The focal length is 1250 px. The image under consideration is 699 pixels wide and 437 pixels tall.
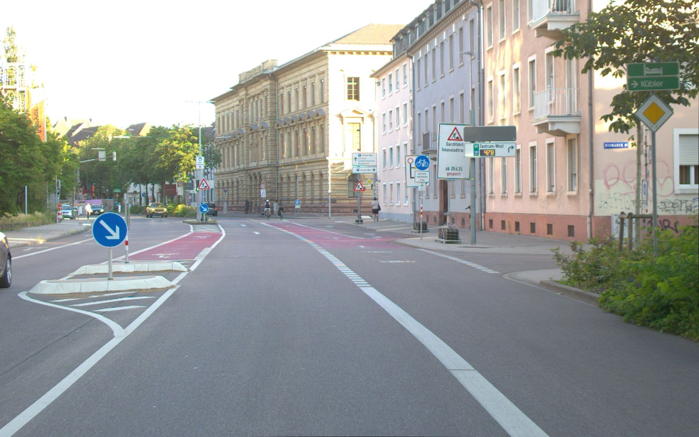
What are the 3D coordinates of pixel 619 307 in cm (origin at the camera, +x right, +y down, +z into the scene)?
(379, 129, 1738)

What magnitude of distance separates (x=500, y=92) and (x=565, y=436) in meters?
51.0

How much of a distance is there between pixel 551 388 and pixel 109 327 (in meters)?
6.45

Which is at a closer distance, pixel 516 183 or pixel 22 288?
pixel 22 288

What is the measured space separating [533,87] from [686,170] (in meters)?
11.6

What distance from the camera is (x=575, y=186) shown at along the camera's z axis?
44852mm

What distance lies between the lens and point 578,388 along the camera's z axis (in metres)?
10.4

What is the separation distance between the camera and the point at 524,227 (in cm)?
5314

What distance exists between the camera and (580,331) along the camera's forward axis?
15.1 metres

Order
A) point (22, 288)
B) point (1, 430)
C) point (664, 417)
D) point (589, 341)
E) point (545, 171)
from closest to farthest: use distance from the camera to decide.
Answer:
1. point (1, 430)
2. point (664, 417)
3. point (589, 341)
4. point (22, 288)
5. point (545, 171)

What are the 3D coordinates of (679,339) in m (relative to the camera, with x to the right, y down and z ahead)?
(3.81, 1.43, 14.33)

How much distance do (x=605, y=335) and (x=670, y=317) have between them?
3.53ft

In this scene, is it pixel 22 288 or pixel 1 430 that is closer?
pixel 1 430

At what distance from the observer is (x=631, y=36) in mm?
20360

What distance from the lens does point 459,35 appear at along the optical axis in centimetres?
6872

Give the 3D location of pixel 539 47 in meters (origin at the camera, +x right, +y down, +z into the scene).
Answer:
(7.72, -6.66, 50.11)

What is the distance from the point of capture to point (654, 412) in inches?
364

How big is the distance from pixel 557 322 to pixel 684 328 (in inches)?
74.1

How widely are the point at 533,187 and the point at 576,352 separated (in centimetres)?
3909

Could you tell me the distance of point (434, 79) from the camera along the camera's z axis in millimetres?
77402

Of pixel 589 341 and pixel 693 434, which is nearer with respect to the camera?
pixel 693 434

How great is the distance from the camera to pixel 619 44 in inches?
784

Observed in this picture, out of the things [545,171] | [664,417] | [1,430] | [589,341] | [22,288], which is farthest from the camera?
[545,171]
